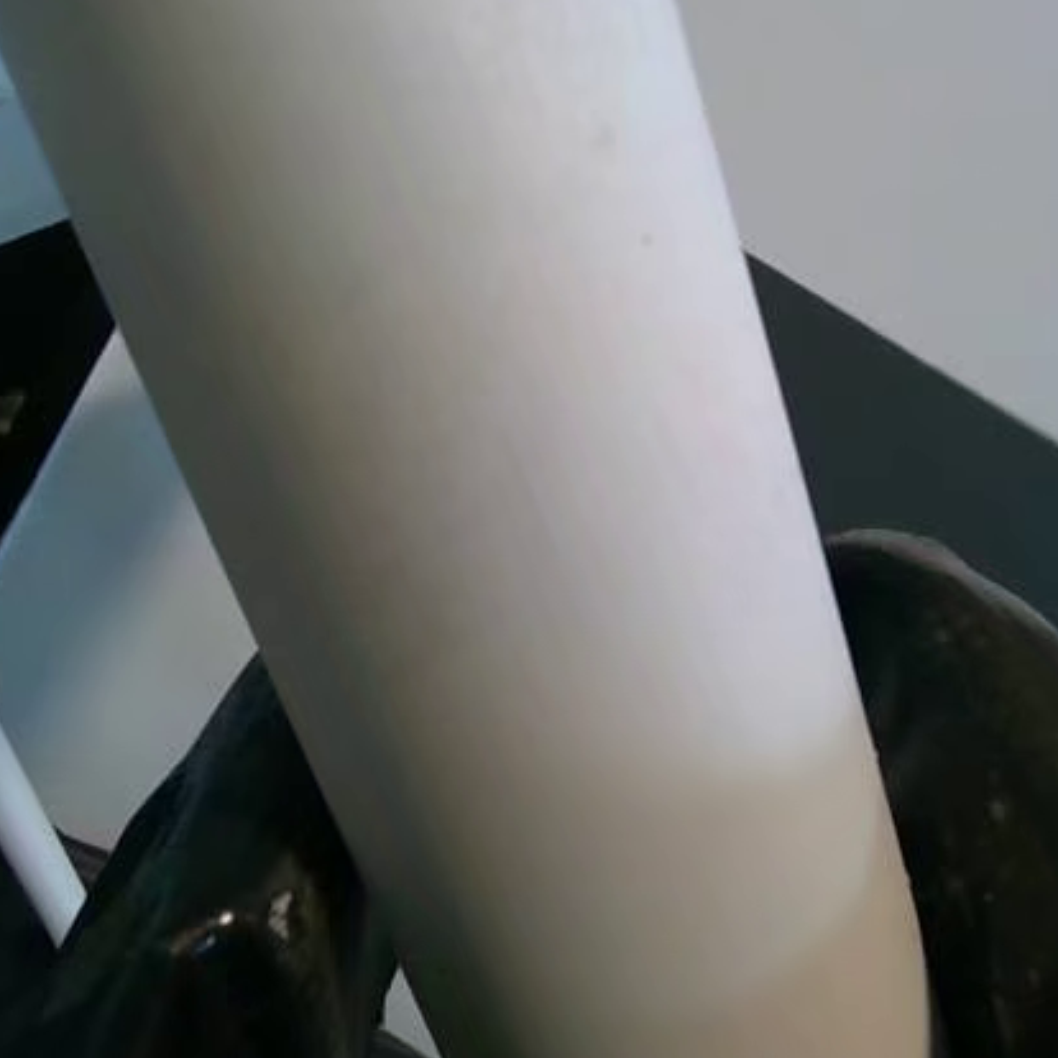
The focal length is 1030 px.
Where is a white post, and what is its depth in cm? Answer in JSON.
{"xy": [384, 159], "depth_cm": 5.3}
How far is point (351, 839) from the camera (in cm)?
6.4
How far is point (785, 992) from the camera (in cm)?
6.0
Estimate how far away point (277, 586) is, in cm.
6.0
